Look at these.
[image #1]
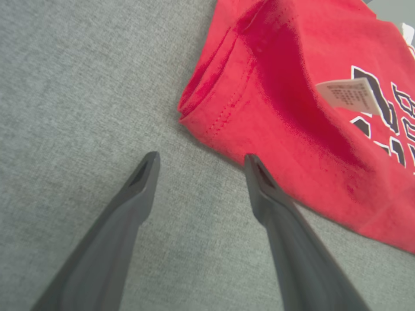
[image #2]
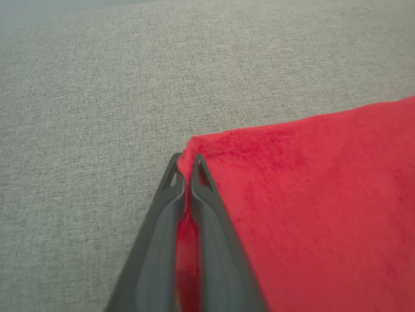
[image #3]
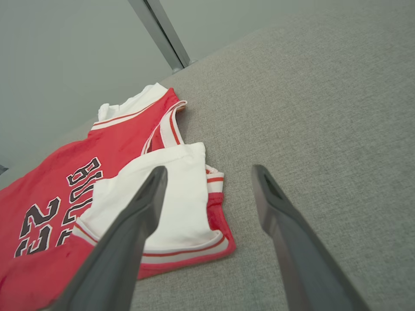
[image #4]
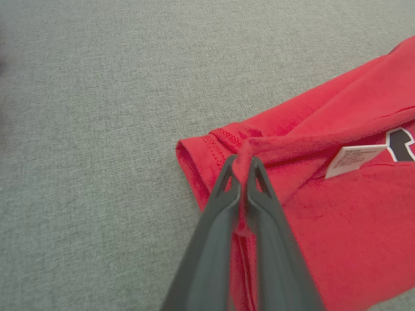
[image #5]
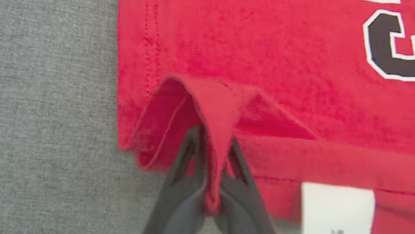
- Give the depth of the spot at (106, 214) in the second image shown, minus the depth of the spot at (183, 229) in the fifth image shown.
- 0.031 meters
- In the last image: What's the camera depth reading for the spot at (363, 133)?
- 0.184 meters
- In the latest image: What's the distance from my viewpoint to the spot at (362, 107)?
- 0.186 meters
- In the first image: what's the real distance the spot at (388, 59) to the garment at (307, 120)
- 0.189 meters
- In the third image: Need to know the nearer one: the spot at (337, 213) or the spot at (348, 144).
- the spot at (337, 213)
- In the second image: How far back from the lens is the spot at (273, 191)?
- 0.107 meters
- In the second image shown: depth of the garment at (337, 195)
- 0.109 meters
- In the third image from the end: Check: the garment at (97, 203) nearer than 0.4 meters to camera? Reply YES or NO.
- YES
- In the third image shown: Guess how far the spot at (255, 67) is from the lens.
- 0.287 meters
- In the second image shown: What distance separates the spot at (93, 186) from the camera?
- 0.105 meters
